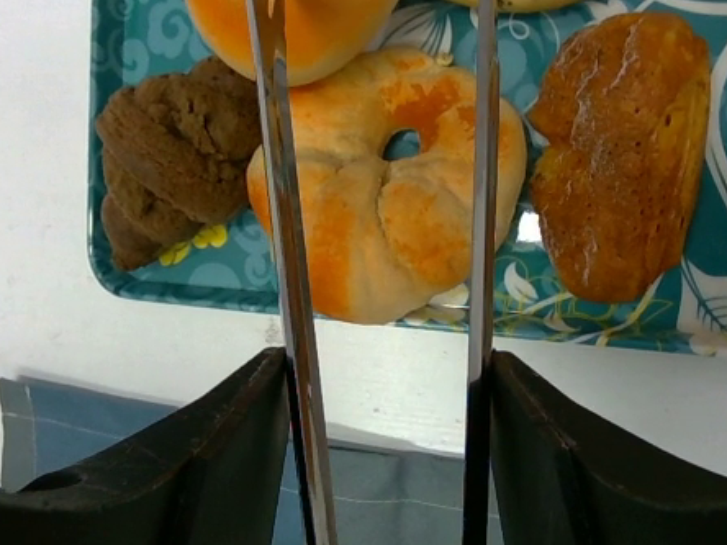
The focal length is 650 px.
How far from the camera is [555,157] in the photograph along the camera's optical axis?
235mm

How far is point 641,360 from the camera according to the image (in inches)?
9.59

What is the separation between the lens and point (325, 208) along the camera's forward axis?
0.231 metres

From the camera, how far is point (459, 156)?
0.231 m

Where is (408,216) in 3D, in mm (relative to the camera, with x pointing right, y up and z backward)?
(16, 19, -226)

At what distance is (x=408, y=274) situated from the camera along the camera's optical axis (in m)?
0.231

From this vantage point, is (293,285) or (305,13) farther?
(305,13)

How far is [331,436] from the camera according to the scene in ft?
0.961

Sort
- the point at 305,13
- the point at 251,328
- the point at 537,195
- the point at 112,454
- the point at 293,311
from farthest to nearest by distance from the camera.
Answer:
the point at 251,328, the point at 537,195, the point at 305,13, the point at 293,311, the point at 112,454

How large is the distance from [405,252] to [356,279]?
2.0 centimetres

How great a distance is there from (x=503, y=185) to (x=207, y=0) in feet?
0.404

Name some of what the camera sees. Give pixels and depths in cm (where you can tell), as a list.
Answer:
- golden ring-shaped roll [383,202]
- teal tray [159,30]: 31.3 cm

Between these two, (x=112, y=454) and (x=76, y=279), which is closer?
(x=112, y=454)

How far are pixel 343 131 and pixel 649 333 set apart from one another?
0.138 meters

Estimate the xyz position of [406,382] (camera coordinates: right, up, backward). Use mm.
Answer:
(19, -47, -278)

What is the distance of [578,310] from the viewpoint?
24.8 centimetres

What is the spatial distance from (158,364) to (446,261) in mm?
170

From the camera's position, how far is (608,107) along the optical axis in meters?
0.212
